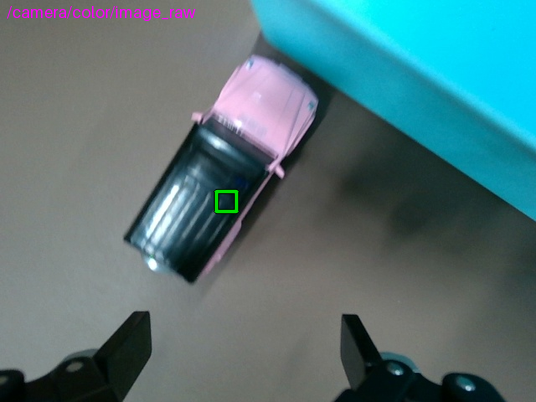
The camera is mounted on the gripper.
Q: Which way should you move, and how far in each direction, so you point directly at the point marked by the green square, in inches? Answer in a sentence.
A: Aiming the tool tip at the point marked by the green square without moving forward requires 0.3 inches left and 2.5 inches up.
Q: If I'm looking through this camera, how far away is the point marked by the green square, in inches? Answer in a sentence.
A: From the lens, the point marked by the green square is about 5.1 inches away.
